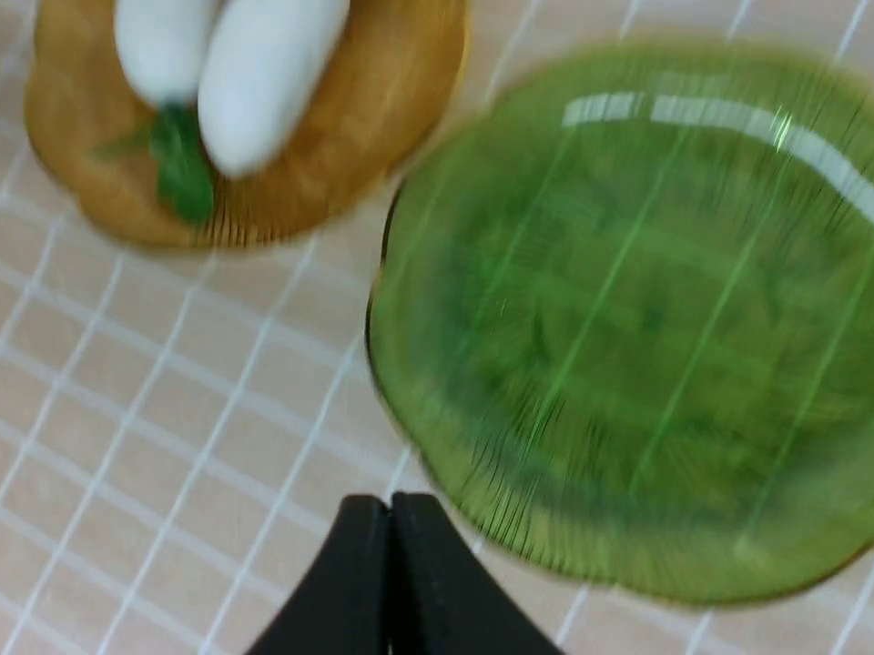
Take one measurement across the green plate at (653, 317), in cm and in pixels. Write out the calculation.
True span ~ 23.5 cm
Edge pixels: (645, 39), (645, 595)
Span in pixels = 595 - 39 = 556 px
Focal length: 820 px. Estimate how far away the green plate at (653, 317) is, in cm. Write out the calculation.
Distance from the camera = focal length * true span / span in pixels = 820 * 23.5 / 556 = 34.7 cm
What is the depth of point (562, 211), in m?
0.393
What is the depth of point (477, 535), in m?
0.375
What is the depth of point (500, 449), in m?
0.376
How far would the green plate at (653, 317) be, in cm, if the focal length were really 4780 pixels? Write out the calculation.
Distance from the camera = focal length * true span / span in pixels = 4780 * 23.5 / 556 = 202.0 cm
